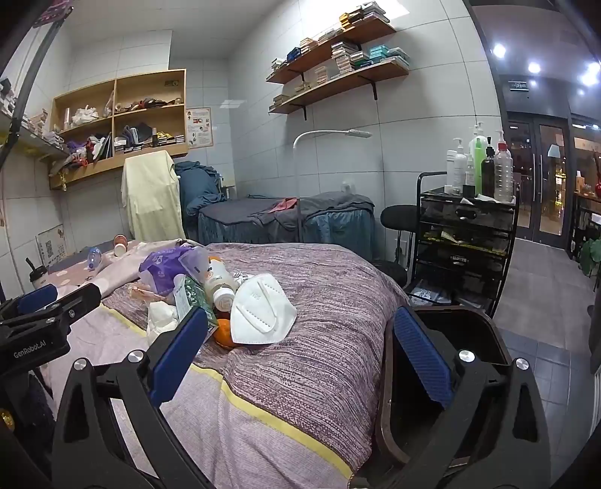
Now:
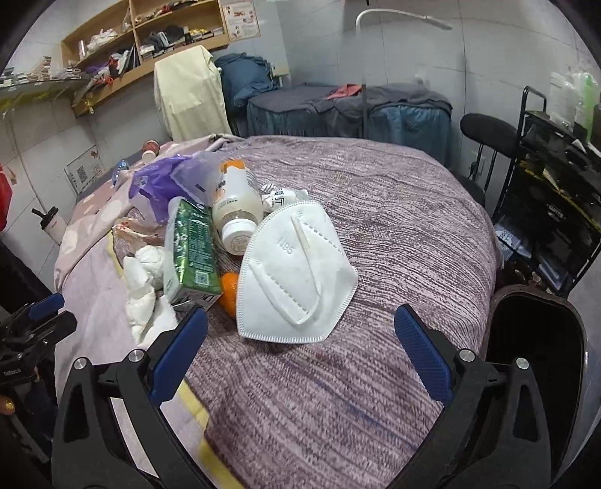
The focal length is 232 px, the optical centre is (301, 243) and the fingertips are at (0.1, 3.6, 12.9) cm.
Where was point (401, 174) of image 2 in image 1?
[321, 260]
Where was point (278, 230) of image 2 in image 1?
[250, 288]
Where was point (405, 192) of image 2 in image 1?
[322, 269]
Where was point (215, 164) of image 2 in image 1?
[205, 256]
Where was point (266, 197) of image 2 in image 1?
[237, 279]
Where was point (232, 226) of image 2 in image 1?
[220, 291]
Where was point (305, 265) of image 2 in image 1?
[267, 304]
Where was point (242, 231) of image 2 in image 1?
[227, 294]
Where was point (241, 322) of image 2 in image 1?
[234, 335]
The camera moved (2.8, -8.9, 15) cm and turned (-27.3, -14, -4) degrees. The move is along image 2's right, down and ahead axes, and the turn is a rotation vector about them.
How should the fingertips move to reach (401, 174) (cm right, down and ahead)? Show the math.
Same point in image 1: (321, 260)
Lens distortion: too large to triangulate
Depth by eye ≈ 27.3 cm
Right of the camera ≈ 13.1 cm
Down from the camera ≈ -9.0 cm
From the fingertips = (right, down, depth) - fingertips = (13.1, -9.0, 27.3) - (0.1, 3.6, 12.9) = (13.0, -12.6, 14.4) cm
Between the fingers? no
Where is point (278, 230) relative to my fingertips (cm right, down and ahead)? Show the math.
Same point in image 1: (250, 288)
Lens distortion: small
Corrected for the turn = (250, 288) rotated by (27.3, 14, 4) degrees = (309, 173)
Disparity in y = 173 - 230 = -57 px
Pixels from centre = 173 - 243 = -70 px
Depth = (focal length × move down - pixels from centre × move ahead) / disparity = (232 × (-8.9) - (-70) × 15) / (-57) = (-2064.8 - (-1050)) / (-57) = -1014.8 / (-57) = 17.8 cm
Right of the camera = (x - centre x) × depth / focal length = (278 - 301) × 17.8 / 232 = -1.8 cm
Down from the camera = (y - centre y) × depth / focal length = (230 - 243) × 17.8 / 232 = -1.0 cm
From the fingertips = (right, down, depth) - fingertips = (-1.8, -1.0, 17.8) - (0.1, 3.6, 12.9) = (-1.9, -4.6, 4.9) cm
Between the fingers? no
